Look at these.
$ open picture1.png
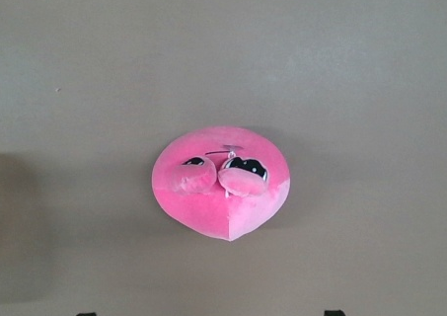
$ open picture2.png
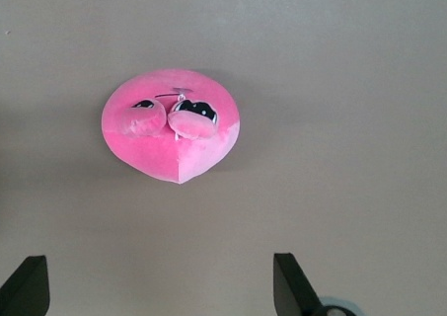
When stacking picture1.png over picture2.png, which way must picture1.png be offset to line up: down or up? up
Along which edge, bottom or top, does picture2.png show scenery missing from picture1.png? bottom
